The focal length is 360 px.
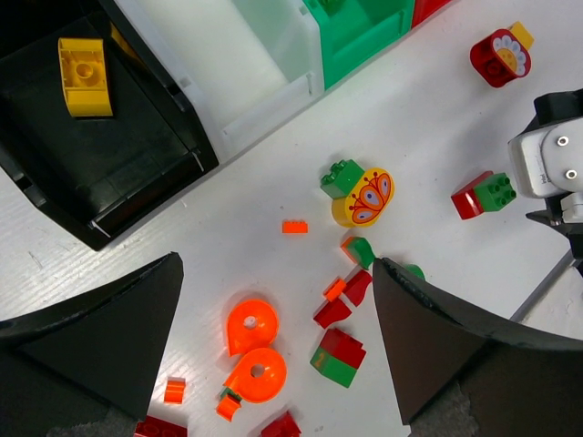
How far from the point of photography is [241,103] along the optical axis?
1.116 feet

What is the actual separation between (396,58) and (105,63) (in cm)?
29.4

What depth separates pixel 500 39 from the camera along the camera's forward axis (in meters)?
0.40

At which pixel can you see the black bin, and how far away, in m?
[110,155], 0.303 m

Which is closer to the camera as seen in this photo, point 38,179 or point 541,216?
point 38,179

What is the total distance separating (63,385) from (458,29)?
50.2cm

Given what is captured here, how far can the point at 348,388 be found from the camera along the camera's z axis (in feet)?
1.20

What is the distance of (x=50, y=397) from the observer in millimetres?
70

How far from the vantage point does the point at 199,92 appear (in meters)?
0.25

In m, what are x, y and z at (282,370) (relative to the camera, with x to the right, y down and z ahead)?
(-0.007, 0.134, 0.317)

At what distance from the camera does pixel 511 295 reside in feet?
1.42

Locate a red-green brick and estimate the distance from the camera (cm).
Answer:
[339,357], 33.0 cm

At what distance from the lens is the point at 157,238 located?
315 mm

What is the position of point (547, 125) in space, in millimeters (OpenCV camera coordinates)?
(189, -70, 259)

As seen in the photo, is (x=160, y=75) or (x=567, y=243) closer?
(x=160, y=75)

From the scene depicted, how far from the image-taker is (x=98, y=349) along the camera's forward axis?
0.286 feet

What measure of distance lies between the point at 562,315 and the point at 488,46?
0.34 meters

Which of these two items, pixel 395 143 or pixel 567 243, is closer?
pixel 395 143

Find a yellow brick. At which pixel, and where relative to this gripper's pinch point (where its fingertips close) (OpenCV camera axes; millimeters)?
(85,76), offset (-158, -134, 133)

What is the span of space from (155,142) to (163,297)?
0.727ft
